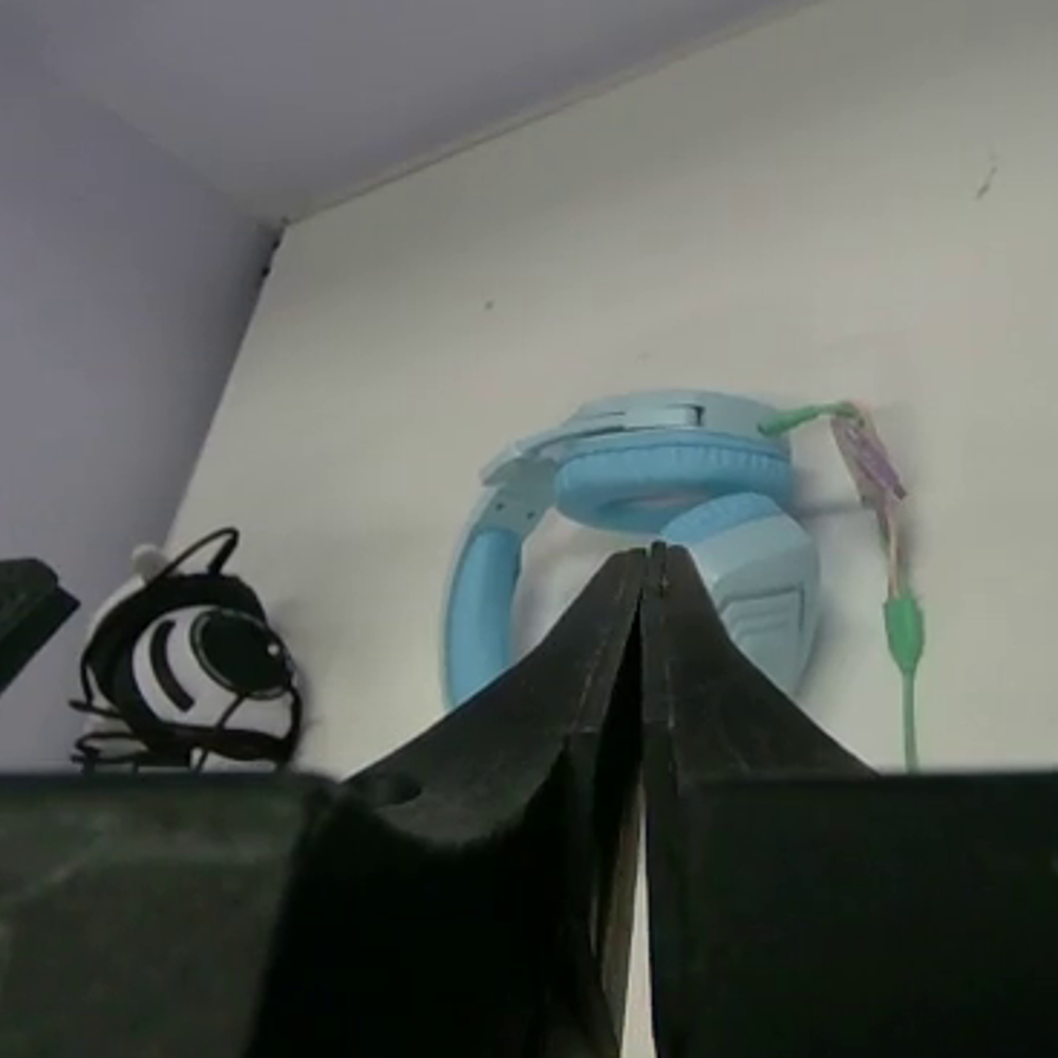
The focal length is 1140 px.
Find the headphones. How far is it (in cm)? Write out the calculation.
Position in the image: (185, 667)
Edges: (84, 651), (283, 648)
Size in the image = sqrt((283 - 84)^2 + (651 - 648)^2) = 199 px
Physical size ≈ 11.0 cm
Distance from the camera = focal length * physical size / size in the image = 1140 * 11.0 / 199 = 63.0 cm
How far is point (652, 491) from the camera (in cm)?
48.2
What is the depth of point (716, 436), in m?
0.470
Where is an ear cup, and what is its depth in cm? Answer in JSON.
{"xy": [629, 488], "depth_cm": 48.2}
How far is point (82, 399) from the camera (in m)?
0.885
